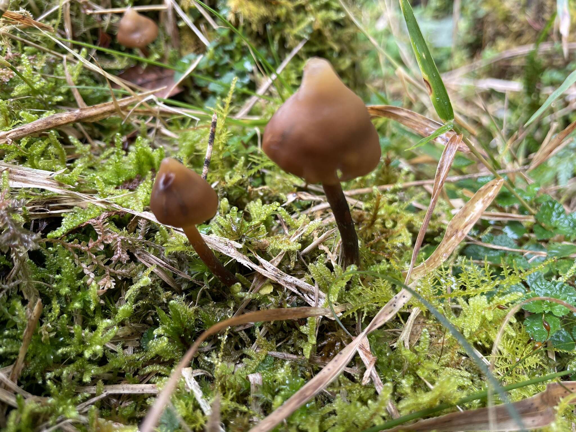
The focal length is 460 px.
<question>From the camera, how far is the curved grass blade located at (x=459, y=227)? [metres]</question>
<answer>It's about 0.11 m away.</answer>
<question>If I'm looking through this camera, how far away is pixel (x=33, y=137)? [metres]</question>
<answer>Around 0.13 m.</answer>
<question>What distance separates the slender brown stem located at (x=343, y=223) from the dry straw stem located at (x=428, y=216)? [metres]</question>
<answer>approx 0.02 m</answer>
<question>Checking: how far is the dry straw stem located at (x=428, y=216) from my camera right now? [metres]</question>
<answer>The camera is 0.11 m from the dry straw stem located at (x=428, y=216).</answer>
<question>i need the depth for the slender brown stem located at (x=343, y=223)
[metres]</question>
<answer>Roughly 0.11 m.</answer>
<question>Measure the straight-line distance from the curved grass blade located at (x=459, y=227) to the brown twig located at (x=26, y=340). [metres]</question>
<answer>That's roughly 0.10 m.</answer>
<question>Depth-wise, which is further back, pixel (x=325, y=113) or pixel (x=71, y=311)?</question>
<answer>Pixel (x=71, y=311) is further.</answer>
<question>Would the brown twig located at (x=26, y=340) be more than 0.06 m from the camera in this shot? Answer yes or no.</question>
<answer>yes</answer>
